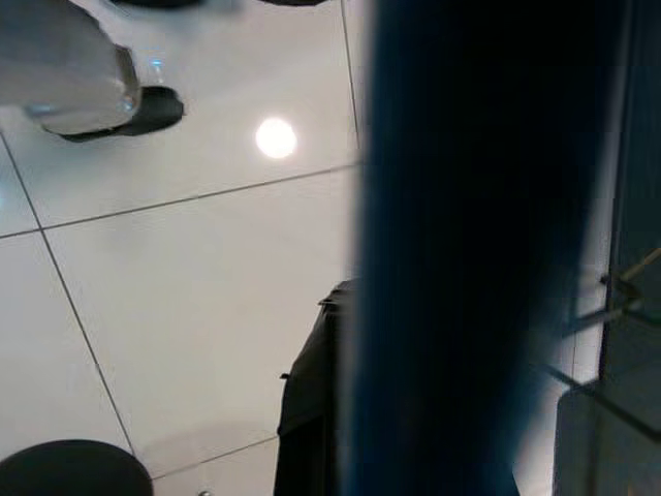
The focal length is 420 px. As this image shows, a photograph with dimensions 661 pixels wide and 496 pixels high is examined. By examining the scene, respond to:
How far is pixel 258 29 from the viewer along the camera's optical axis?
65.4 centimetres

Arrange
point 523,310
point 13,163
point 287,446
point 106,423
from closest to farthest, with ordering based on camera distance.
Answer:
point 287,446, point 523,310, point 13,163, point 106,423

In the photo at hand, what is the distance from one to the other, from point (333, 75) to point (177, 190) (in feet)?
1.066

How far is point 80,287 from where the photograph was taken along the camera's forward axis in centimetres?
67.3

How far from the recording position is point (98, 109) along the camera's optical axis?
0.332 meters

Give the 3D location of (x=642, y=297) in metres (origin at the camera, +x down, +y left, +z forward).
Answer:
(0.133, -0.763, 1.017)

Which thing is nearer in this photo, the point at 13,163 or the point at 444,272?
the point at 444,272

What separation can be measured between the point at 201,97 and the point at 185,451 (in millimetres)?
664

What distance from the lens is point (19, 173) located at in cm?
61.1

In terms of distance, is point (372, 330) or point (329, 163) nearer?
point (372, 330)

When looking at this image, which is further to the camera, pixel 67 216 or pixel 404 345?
pixel 67 216

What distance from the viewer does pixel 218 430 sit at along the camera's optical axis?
2.704 ft

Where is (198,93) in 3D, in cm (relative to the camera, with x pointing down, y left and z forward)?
(-23.5, 20.9, 65.3)

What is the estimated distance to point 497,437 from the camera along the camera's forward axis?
7.0 cm

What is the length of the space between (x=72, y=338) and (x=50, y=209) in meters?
0.219

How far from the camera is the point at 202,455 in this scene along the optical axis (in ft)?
2.716

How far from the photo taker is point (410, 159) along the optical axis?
0.107 m

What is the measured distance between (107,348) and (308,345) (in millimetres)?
767

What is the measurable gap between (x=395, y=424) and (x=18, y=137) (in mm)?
725

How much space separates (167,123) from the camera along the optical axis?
0.590 meters

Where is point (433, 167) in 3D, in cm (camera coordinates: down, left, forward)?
(-1.9, -2.6, 10.6)

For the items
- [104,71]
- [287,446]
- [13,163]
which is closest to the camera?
[287,446]

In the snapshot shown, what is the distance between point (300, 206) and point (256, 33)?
11.31 inches
